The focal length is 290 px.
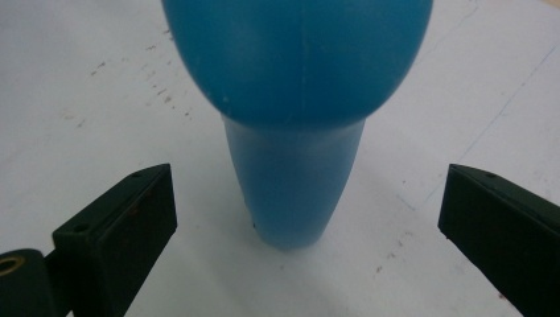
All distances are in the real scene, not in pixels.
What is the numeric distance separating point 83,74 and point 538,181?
14.07 inches

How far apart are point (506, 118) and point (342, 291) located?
0.179m

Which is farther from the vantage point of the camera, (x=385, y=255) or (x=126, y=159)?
(x=126, y=159)

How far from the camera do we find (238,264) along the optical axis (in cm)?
17.4

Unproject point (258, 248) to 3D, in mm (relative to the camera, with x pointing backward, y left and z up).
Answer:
(-178, 13, -56)

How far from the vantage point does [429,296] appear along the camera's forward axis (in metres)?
0.163

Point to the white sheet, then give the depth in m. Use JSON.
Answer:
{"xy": [86, 99], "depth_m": 0.232}

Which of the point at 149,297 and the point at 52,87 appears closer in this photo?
the point at 149,297

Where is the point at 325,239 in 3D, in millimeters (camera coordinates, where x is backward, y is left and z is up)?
(-179, -29, -50)

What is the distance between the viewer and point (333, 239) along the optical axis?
179mm

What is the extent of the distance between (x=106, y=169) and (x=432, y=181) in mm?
228

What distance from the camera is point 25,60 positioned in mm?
254

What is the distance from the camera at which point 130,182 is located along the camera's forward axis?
0.082m

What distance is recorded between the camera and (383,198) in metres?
0.190

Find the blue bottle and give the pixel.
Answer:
(293, 112)

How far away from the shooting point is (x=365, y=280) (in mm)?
168

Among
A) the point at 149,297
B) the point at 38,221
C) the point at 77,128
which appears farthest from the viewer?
the point at 77,128

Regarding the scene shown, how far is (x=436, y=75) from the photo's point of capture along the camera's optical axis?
23.4cm

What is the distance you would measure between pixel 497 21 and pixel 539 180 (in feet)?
0.515
